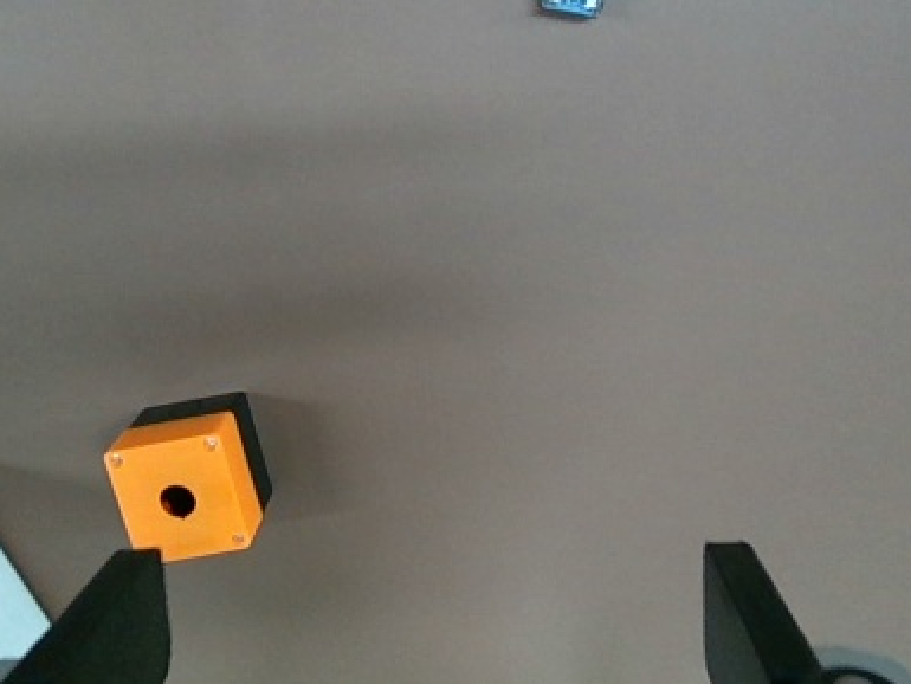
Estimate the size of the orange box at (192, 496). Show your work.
Physical size ≈ 9.5 cm
Edge pixels: (175, 403), (203, 554)
Size in the image = sqrt((203 - 175)^2 + (554 - 403)^2) = 154 px
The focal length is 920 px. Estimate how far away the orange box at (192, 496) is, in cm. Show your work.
Depth = focal length * physical size / size in the image = 920 * 9.5 / 154 = 56.8 cm
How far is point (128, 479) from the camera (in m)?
0.541
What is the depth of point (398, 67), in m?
0.546
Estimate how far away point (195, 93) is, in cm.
54.9
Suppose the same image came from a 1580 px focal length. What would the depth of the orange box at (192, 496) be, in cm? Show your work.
Depth = focal length * physical size / size in the image = 1580 * 9.5 / 154 = 97.5 cm
